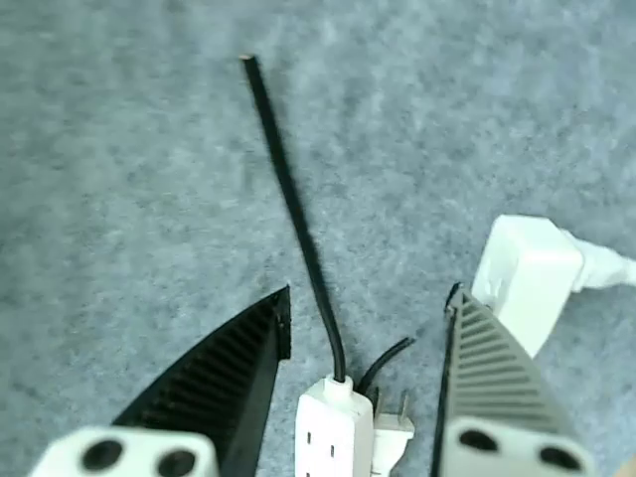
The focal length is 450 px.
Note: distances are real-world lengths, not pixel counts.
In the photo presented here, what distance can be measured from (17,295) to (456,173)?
0.569 feet

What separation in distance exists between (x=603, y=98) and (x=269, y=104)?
0.109m

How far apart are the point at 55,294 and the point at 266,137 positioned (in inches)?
4.17

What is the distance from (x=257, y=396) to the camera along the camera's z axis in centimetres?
10.0

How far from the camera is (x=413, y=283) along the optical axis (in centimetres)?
17.7

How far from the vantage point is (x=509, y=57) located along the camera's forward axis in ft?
0.465

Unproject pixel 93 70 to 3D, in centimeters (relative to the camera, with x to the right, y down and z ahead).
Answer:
(-7.1, -5.4, 14.3)

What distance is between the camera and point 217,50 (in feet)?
0.460

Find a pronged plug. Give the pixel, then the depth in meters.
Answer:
[393,437], 0.197 meters

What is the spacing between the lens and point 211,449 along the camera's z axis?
0.074 metres

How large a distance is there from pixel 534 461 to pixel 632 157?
0.130 metres

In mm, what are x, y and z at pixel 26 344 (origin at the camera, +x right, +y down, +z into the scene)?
(-120, 43, 186)

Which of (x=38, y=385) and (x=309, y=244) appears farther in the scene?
(x=38, y=385)

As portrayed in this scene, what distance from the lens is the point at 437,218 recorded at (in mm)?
165

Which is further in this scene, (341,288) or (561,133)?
(341,288)

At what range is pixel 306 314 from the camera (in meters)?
0.182

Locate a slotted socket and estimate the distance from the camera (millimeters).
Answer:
(327,437), 180 millimeters

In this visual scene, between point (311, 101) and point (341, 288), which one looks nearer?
point (311, 101)

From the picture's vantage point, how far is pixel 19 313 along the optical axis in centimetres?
18.0
